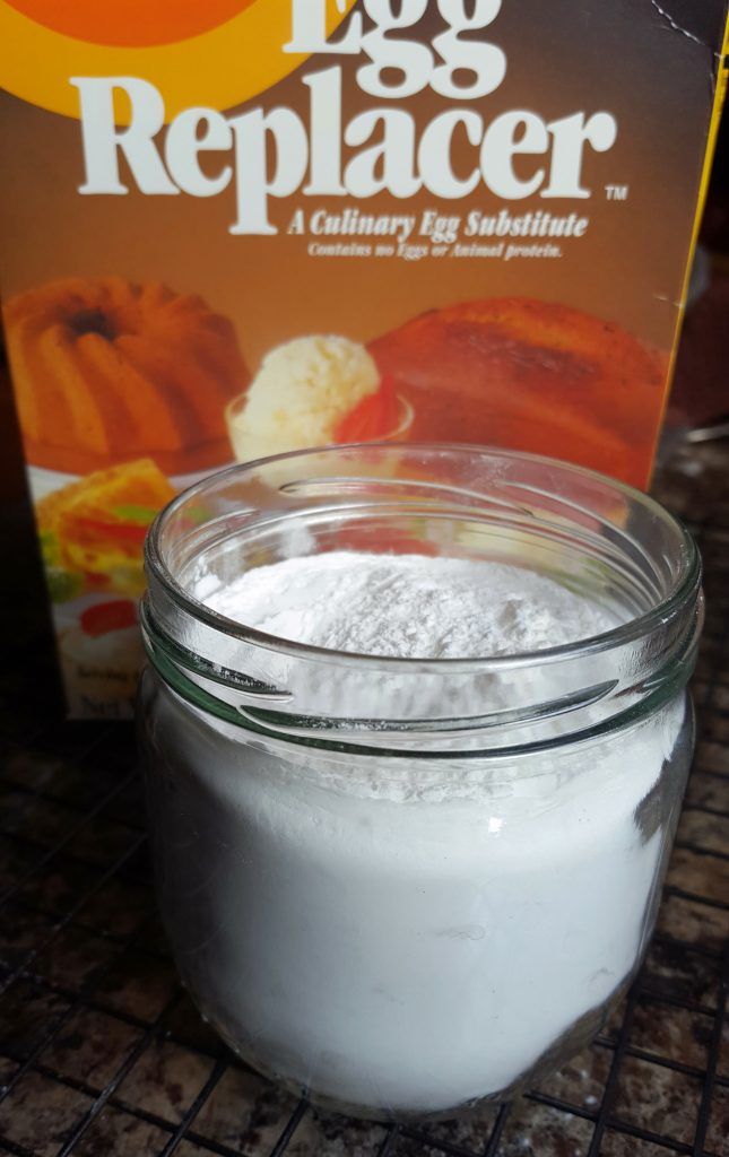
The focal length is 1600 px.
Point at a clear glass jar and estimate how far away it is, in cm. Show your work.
Location: (414, 777)
Edge pixels: (376, 1115), (454, 449)
Apparent size = √((454 − 376)² + (1115 − 449)²) = 671 px
True size ≈ 9.4 cm
Distance from the camera = focal length × true size ÷ apparent size = 1600 × 9.4 ÷ 671 = 22.4 cm
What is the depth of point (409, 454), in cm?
27.1
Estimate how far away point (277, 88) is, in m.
0.271
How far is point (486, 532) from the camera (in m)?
0.275
